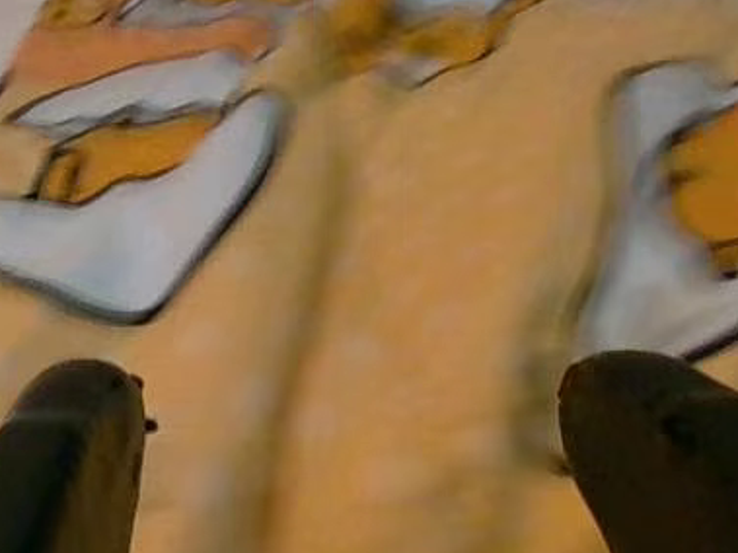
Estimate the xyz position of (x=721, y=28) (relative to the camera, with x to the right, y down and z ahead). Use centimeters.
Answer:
(16.1, -11.3, 38.6)

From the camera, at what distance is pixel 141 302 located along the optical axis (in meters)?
0.23

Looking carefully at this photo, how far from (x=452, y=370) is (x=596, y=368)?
11.3 centimetres

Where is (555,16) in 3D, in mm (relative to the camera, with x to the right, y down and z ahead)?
(93, -130, 417)

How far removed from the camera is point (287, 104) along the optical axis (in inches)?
12.01

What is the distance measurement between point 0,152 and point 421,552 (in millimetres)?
254

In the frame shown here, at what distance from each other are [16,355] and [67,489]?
0.17 m

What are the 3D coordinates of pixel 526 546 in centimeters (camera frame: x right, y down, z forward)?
(3.5, 6.1, 17.7)

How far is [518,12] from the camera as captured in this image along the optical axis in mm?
424

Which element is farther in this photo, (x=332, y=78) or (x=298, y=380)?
(x=332, y=78)

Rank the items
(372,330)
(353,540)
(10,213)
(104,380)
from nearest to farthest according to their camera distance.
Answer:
(104,380) → (353,540) → (372,330) → (10,213)

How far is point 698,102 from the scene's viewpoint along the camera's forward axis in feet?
1.05

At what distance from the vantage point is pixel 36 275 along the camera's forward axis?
24.6 centimetres

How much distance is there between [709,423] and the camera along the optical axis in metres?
0.08

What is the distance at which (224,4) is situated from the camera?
0.48 m

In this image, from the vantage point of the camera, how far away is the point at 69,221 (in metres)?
0.27

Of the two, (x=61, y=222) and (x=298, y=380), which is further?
(x=61, y=222)

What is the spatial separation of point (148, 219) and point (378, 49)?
0.17 metres

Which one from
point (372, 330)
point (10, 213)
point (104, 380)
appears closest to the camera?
point (104, 380)

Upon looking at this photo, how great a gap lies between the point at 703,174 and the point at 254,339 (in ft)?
0.54

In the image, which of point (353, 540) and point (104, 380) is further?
point (353, 540)

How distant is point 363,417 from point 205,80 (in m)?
0.22

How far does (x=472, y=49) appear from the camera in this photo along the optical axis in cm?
38.6
